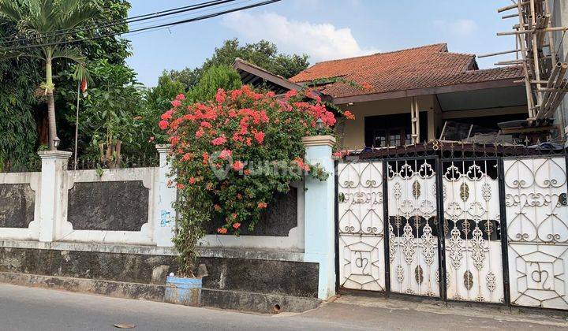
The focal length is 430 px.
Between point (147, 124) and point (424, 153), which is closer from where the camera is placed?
point (424, 153)

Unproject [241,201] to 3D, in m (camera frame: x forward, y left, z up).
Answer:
(6.50, 0.64, -0.54)

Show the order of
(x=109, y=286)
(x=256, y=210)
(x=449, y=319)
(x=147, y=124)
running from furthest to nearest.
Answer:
1. (x=147, y=124)
2. (x=109, y=286)
3. (x=256, y=210)
4. (x=449, y=319)

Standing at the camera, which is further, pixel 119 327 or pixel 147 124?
pixel 147 124

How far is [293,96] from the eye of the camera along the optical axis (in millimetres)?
7328

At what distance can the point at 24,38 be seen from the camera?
10.9 metres

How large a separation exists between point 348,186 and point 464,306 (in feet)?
7.59

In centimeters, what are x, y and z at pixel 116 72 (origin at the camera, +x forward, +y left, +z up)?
(1172, 453, 253)

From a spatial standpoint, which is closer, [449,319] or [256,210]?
[449,319]

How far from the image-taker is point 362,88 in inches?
422

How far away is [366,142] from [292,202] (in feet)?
21.9

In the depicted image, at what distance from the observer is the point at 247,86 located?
714cm

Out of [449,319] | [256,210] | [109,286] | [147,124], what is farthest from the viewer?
[147,124]

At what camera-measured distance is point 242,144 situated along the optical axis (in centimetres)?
621

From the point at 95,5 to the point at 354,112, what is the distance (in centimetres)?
751

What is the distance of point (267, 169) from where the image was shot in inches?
249

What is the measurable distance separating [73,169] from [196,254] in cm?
392

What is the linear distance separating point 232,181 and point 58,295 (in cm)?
396

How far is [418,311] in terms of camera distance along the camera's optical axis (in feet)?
19.0

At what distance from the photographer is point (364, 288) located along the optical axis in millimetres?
6484

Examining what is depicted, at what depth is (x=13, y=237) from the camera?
927 centimetres

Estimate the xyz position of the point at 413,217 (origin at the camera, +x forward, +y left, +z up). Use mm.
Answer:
(6312, -1888, -752)

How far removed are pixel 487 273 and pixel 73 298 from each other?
6526 millimetres
